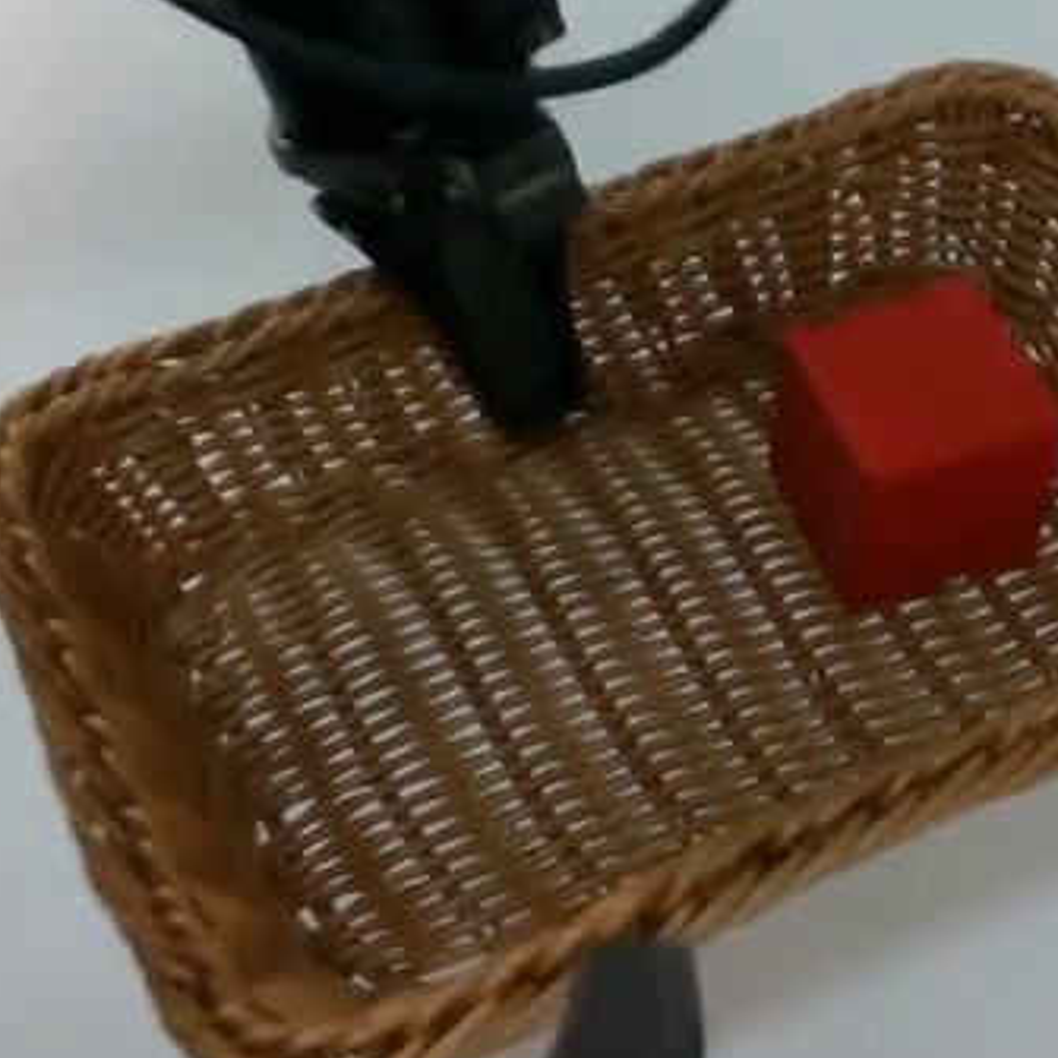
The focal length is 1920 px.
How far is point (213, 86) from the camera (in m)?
0.777
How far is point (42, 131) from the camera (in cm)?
75.2
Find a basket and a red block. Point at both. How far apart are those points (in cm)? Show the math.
Basket: at (424, 705), depth ≈ 55.2 cm
Red block: at (914, 437), depth ≈ 53.4 cm
Gap across the image ≈ 15.7 cm
Depth gap = 55.2 − 53.4 = 1.8 cm
Total distance = √(gap across the image² + depth gap²) = √(15.7² + 1.8²) = 15.8 cm
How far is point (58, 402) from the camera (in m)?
0.518
